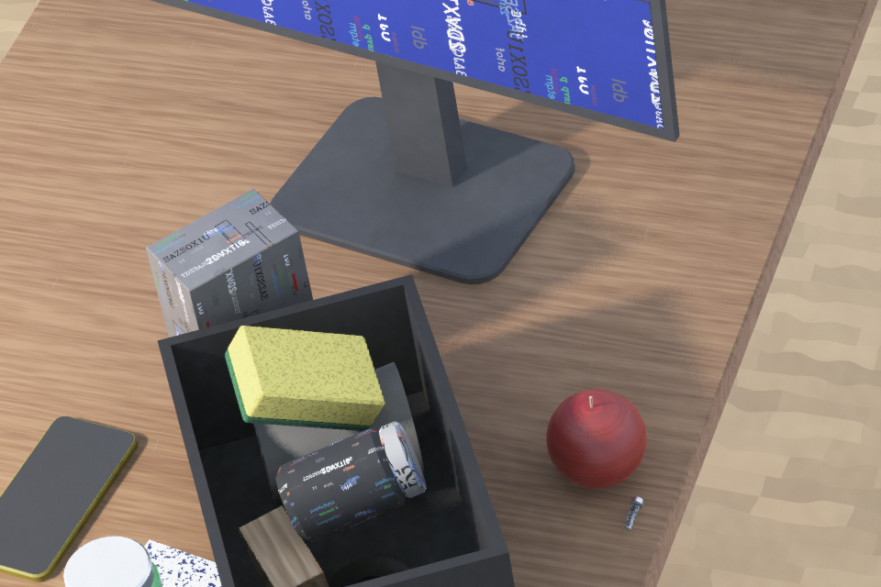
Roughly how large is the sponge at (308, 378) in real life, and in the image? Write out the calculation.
Actual size ≈ 11.1 cm
Endpoints: (230, 373), (378, 384)
Size in pixels = √((378 - 230)² + (384 - 373)²) = 148 px
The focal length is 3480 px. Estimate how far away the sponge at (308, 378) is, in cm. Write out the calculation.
Depth = focal length × actual size / size in pixels = 3480 × 11.1 / 148 = 261.0 cm
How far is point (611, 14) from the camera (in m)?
2.629
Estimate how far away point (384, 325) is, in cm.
266.9
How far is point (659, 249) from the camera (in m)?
2.813
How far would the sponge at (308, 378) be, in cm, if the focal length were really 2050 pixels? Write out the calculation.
Depth = focal length × actual size / size in pixels = 2050 × 11.1 / 148 = 153.8 cm
